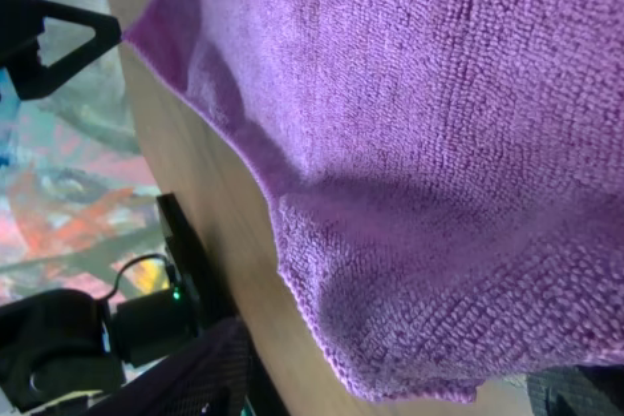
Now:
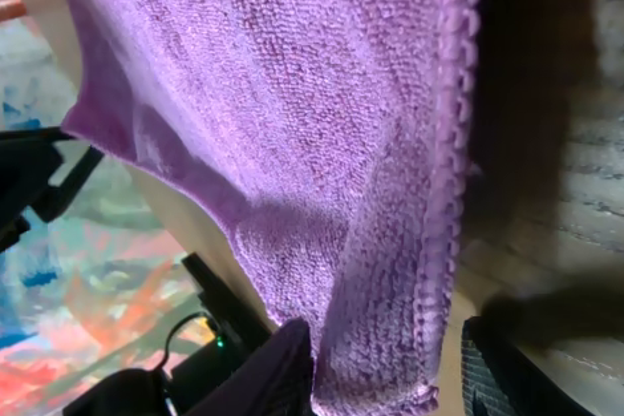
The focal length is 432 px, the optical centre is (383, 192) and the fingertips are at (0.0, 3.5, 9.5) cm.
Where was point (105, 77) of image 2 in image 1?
out of view
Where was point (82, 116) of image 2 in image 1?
[145, 30]
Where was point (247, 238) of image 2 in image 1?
[293, 214]
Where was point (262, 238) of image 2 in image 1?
[312, 221]
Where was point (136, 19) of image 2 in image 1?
out of view
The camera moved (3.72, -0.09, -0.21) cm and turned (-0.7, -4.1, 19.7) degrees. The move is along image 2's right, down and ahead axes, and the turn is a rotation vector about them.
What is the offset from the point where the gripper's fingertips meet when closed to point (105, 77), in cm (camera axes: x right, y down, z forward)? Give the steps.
Same point in image 1: out of view, so can't triangulate
Estimated depth ≈ 24.7 cm
Right of the camera ≈ -16.1 cm
Down from the camera ≈ -6.6 cm
Offset = (right, down, depth) − fingertips = (-16.1, -6.6, 24.7) − (0.0, 3.5, 9.5) = (-16.1, -10.1, 15.2) cm
Is that point where the fingertips would close? no
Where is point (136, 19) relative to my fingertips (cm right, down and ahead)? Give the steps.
Same point in image 1: out of view, so can't triangulate
Estimated depth ≈ 16.1 cm
Right of the camera = (x − centre x) × depth ÷ focal length = (136 − 383) × 16.1 ÷ 432 = -9.2 cm
Down from the camera = (y − centre y) × depth ÷ focal length = (19 − 192) × 16.1 ÷ 432 = -6.4 cm
Offset = (right, down, depth) − fingertips = (-9.2, -6.4, 16.1) − (0.0, 3.5, 9.5) = (-9.2, -9.9, 6.6) cm
Is that point where the fingertips would close? no
